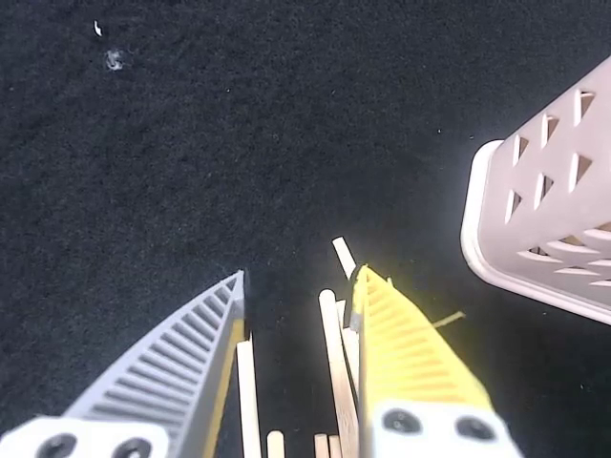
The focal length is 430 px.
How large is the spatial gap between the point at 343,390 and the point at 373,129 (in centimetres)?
11.6

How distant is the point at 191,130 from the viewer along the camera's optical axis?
0.600ft

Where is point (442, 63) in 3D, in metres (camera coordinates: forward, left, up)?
(0.226, -0.077, 0.083)

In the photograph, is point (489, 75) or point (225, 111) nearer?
point (225, 111)

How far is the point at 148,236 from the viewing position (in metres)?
0.166

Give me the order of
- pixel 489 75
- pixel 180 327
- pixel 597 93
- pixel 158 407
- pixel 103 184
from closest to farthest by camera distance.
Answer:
1. pixel 158 407
2. pixel 180 327
3. pixel 597 93
4. pixel 103 184
5. pixel 489 75

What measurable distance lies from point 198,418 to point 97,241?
0.327 ft

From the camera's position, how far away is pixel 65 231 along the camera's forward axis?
0.160 metres

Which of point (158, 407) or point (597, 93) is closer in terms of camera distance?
point (158, 407)

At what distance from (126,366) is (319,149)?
12.9cm

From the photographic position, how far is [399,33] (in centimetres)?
22.6

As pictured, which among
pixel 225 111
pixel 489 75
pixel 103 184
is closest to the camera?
pixel 103 184

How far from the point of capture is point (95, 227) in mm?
163

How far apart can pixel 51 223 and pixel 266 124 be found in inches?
3.71

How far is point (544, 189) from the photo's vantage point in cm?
15.2

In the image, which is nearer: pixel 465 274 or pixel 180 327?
pixel 180 327

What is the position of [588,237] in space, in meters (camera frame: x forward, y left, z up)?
(0.137, -0.092, -0.004)

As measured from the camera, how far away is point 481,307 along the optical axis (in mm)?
186

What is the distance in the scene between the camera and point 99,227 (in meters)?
0.163

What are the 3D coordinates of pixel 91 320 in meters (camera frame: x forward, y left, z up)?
(0.153, 0.071, -0.034)

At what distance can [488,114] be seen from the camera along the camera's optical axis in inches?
8.69

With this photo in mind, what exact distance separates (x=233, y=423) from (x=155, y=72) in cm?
14.4
